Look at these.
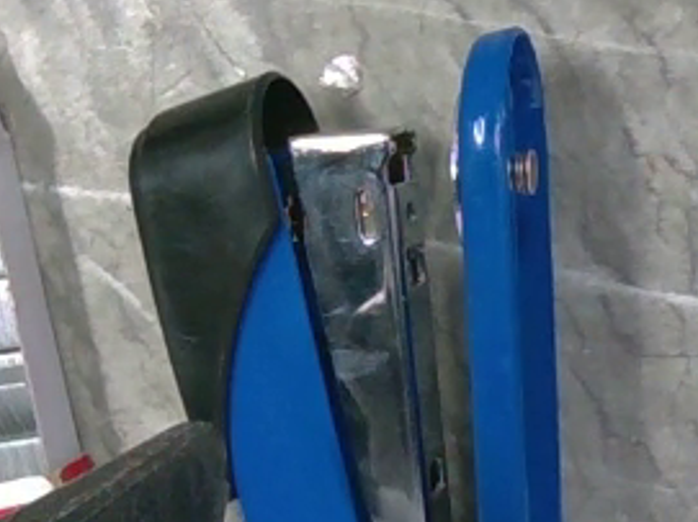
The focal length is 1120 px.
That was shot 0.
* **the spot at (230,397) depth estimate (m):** 0.182
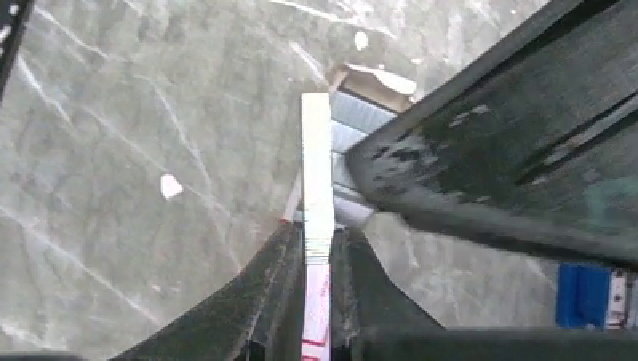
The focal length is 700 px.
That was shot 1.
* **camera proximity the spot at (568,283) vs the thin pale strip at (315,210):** thin pale strip at (315,210)
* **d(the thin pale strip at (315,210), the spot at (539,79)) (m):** 0.051
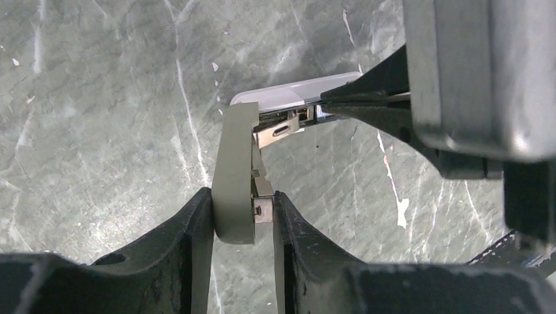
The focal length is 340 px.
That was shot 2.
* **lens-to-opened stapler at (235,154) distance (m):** 0.159
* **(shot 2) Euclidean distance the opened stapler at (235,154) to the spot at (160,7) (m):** 0.108
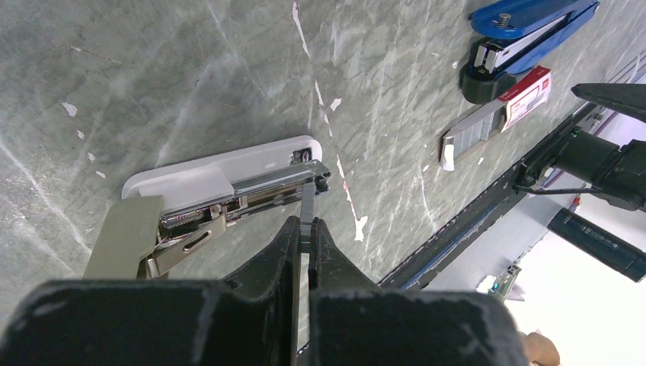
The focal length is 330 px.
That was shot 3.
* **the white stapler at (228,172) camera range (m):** 0.164
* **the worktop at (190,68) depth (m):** 0.138
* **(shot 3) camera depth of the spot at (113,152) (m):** 0.138
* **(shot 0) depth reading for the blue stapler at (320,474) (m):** 0.180
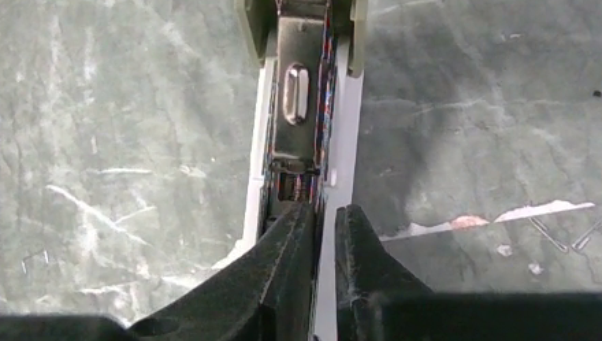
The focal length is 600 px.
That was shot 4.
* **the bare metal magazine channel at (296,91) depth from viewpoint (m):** 0.139
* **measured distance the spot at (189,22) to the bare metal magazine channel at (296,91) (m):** 0.088
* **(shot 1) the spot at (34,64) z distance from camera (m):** 0.277
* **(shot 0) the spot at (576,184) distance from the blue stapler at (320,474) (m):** 0.065
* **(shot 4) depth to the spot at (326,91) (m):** 0.143
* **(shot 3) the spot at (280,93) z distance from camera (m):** 0.171
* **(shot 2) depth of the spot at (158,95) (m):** 0.213
